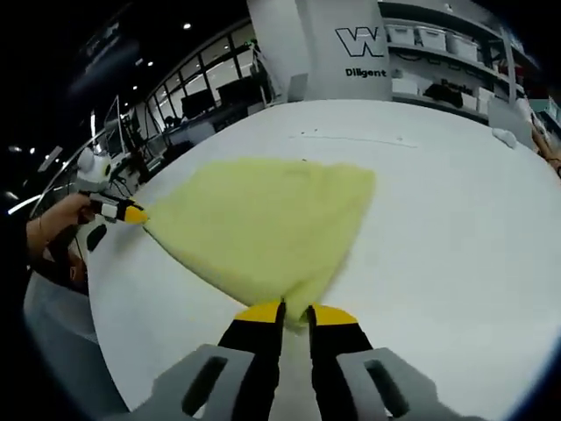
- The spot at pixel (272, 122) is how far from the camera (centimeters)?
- Roughly 59.4 cm.
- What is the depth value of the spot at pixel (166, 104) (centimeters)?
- Somewhere near 389.7 cm.
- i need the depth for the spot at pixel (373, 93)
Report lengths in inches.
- About 70.5 in.
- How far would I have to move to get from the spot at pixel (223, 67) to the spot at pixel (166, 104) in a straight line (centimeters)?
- ~274.2 cm
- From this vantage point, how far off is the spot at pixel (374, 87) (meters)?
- It's 1.727 m away.
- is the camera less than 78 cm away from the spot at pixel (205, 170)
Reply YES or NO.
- YES
